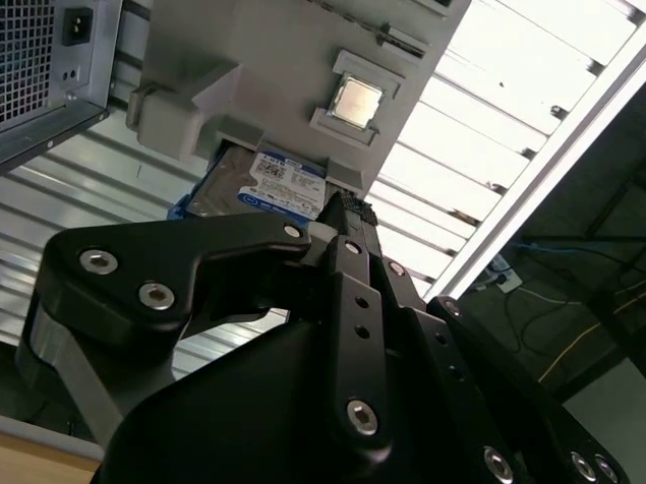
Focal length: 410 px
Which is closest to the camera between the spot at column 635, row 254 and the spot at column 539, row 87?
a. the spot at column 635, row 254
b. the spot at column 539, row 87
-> b.
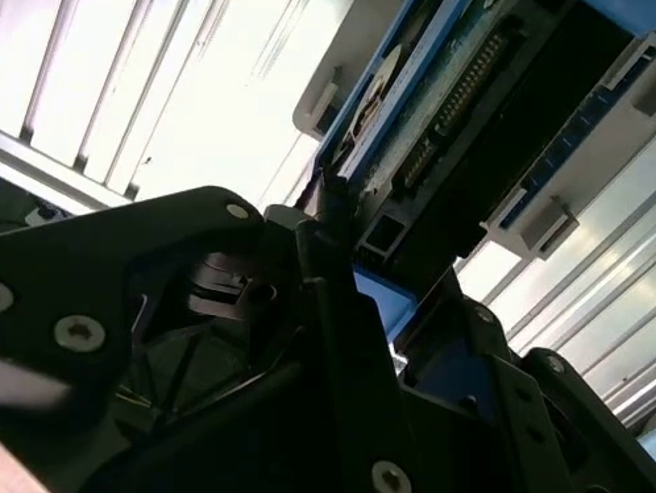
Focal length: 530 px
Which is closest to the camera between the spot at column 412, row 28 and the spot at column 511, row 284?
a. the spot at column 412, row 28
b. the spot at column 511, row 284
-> a.
